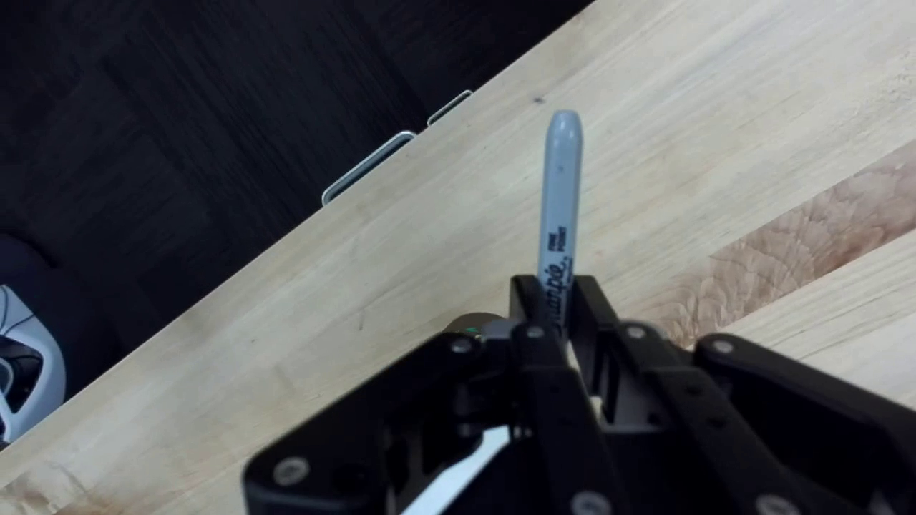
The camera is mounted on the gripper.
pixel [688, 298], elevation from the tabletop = 0.0 centimeters.
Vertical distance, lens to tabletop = 31.0 centimeters.
